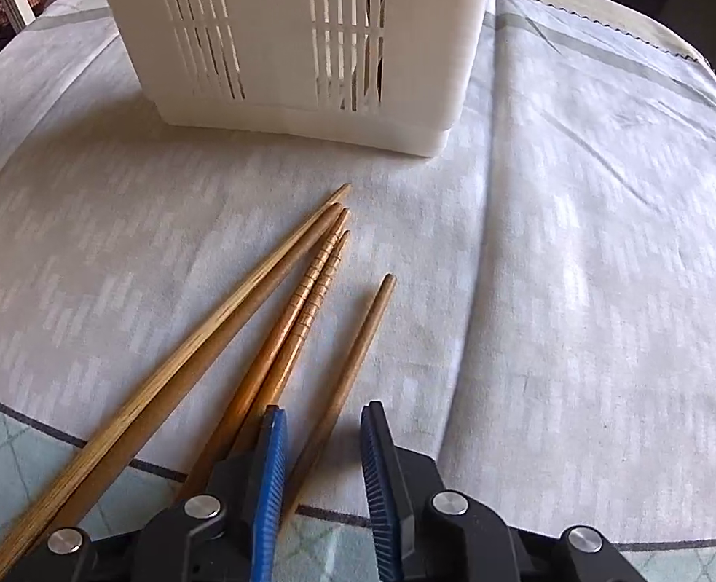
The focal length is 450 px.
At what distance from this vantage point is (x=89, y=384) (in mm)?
130

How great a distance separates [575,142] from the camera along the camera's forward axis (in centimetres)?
19.0

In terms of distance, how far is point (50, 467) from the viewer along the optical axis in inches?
4.54

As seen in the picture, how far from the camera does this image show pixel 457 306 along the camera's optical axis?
148 millimetres

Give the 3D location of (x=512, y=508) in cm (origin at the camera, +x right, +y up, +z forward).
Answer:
(4.7, -6.3, 11.7)

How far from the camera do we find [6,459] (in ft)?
0.375

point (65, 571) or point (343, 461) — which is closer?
point (65, 571)

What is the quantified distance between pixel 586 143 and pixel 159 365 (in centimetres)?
20.9

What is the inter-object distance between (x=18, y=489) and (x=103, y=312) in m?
0.073

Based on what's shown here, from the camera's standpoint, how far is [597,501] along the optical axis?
11.7 cm

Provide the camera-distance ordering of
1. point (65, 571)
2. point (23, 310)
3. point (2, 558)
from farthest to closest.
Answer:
1. point (23, 310)
2. point (2, 558)
3. point (65, 571)

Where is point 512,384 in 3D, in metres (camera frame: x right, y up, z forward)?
(0.050, -0.029, 0.135)

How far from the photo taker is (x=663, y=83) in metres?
0.234

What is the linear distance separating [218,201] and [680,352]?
19.2cm

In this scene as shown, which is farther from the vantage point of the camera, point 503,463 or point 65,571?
point 503,463

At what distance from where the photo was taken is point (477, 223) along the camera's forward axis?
0.164 meters

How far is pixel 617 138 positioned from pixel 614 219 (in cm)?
6.0

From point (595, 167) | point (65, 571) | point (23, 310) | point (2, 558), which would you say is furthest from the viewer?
point (595, 167)

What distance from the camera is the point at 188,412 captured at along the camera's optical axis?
0.128 meters

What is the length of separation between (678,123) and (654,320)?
0.511ft

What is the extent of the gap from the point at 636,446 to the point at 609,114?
0.174 metres

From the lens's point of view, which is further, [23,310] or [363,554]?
[23,310]

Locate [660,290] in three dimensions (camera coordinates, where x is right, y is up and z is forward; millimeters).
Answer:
(125, 2, 155)
